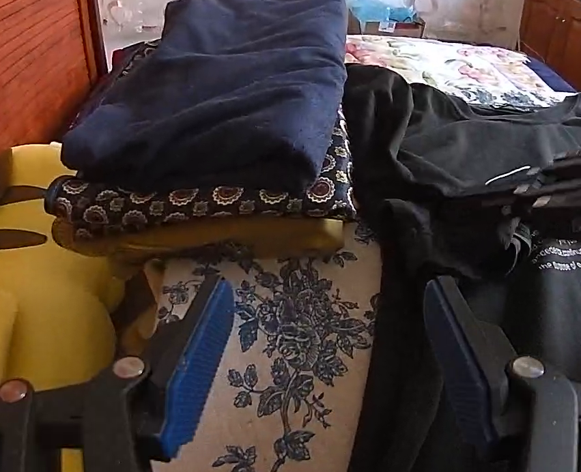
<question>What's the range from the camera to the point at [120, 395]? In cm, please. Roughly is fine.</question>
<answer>7</answer>
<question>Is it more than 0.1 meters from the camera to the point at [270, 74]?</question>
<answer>Yes</answer>
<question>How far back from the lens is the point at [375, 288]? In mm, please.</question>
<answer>225</answer>
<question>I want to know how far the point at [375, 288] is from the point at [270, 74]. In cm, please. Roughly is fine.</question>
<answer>14</answer>
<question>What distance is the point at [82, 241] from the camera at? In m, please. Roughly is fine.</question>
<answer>0.23</answer>
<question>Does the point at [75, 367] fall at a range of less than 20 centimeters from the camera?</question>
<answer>No</answer>
